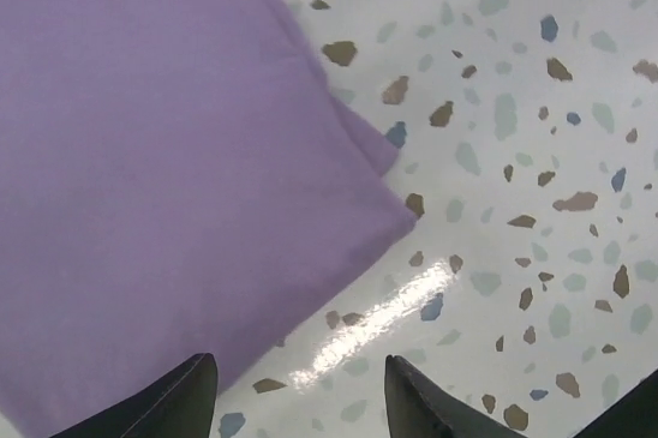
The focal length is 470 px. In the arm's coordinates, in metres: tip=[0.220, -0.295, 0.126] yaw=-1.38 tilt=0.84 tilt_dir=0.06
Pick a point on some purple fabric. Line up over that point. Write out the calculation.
Purple fabric: at (157, 191)
Going straight down, the gripper lands at: (277, 330)
Gap right in the picture ≈ -0.064 m
Gap up in the picture ≈ 0.074 m
Picture right, in the arm's axes = (cos(yaw), sin(yaw)) = (cos(-1.38), sin(-1.38)) = (0.190, -0.982)
Picture up, in the arm's axes = (-sin(yaw), cos(yaw)) = (0.982, 0.190)
Move = gap right × picture right + gap up × picture up = -0.064 × (0.190, -0.982) + 0.074 × (0.982, 0.190) = (0.061, 0.077) m
Goal = tip + move = (0.220, -0.295) + (0.061, 0.077) = (0.281, -0.218) m
Length of the move = √(0.061² + 0.077²) = 0.098 m
Lined up to begin with (within 0.02 m)? 0.098 ≥ 0.02, so no
